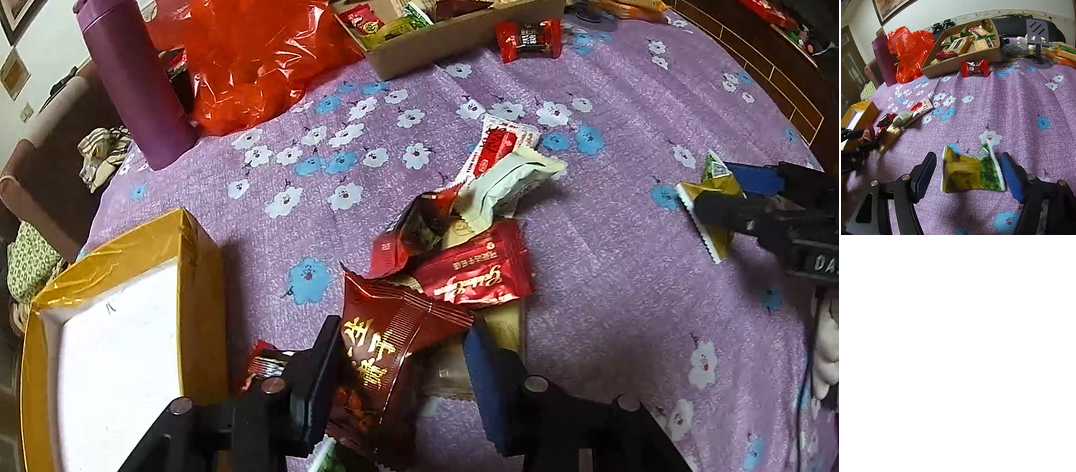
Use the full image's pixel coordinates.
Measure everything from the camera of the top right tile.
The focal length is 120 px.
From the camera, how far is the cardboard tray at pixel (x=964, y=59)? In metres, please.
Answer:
I'd say 0.232 m.
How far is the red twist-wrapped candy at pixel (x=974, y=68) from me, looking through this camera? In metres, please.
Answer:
About 0.227 m.
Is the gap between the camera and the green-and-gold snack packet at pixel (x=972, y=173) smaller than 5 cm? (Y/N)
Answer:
N.
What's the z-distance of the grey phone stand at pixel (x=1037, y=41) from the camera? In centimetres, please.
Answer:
I'd estimate 19.3 cm.
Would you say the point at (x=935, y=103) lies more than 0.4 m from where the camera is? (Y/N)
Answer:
N.
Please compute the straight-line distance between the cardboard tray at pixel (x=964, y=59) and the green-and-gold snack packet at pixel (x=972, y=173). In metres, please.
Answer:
They're about 0.222 m apart.
